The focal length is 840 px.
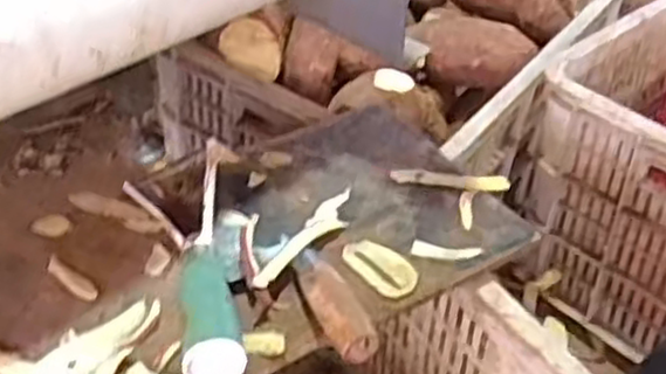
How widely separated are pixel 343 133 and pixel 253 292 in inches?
8.08

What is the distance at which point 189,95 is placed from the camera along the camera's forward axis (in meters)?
0.879

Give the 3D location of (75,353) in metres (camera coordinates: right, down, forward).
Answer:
(-0.161, 0.104, 0.538)

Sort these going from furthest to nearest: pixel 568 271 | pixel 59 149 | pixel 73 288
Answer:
pixel 59 149 → pixel 568 271 → pixel 73 288

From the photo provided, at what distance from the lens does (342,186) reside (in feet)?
2.208

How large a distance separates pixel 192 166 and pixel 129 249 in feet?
0.284

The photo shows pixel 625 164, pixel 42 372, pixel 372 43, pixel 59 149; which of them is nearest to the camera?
pixel 42 372

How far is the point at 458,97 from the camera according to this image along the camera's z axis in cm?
93.2

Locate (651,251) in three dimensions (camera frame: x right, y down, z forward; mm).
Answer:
(315, 64, 825)

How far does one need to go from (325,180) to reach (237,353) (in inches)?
7.93

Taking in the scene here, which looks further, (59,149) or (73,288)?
(59,149)

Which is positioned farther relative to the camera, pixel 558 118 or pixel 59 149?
pixel 59 149

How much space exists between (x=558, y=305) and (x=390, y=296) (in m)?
0.424

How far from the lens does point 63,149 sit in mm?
1128

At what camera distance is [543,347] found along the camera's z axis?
569mm

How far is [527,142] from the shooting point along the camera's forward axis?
3.255 feet

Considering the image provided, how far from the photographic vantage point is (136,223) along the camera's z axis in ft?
2.076

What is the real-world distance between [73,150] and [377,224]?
0.628 meters

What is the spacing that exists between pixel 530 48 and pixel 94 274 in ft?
1.705

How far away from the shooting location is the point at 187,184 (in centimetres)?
66.5

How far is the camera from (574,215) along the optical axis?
88.2cm

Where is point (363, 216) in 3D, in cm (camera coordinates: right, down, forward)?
(2.4, 2.3, 64.7)
